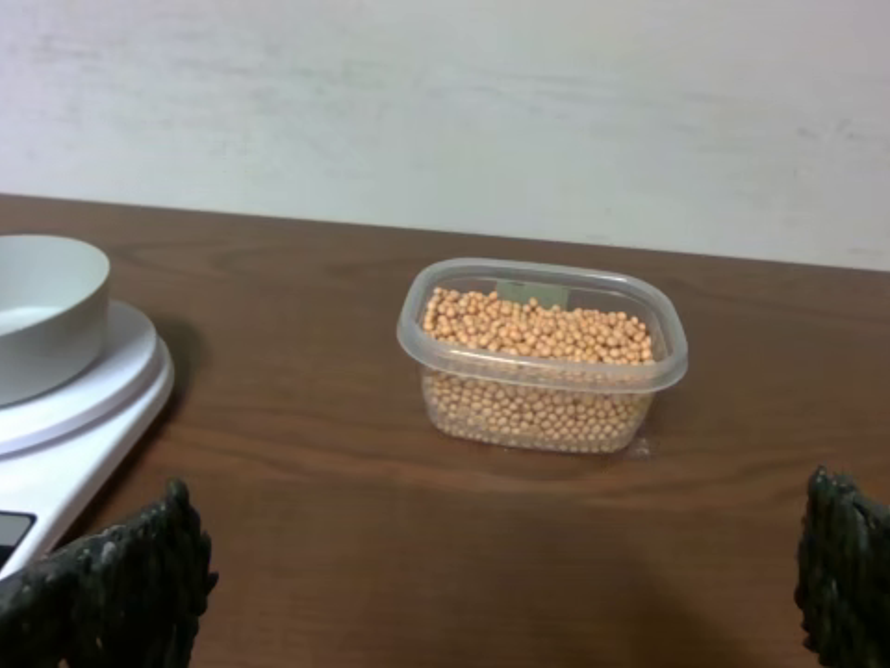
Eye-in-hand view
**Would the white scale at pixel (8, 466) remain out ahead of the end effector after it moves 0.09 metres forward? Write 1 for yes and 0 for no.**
1

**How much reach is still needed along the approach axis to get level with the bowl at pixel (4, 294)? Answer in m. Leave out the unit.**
0.247

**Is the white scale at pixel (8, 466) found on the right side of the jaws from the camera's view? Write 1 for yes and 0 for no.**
0

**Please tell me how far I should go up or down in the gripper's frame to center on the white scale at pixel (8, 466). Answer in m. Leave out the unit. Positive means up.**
-0.101

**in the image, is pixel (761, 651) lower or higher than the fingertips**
lower

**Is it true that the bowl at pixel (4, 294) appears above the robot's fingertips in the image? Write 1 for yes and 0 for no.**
1

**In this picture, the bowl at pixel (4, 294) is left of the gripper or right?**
left

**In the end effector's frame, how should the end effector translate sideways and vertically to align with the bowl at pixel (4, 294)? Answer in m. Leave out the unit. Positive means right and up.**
-0.282, -0.052

